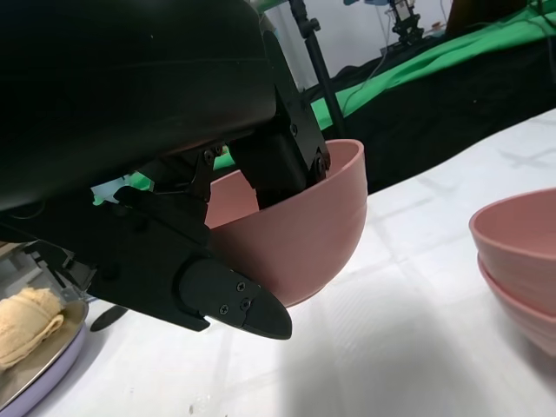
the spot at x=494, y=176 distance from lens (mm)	378
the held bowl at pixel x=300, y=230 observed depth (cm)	13
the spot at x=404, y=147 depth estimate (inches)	29
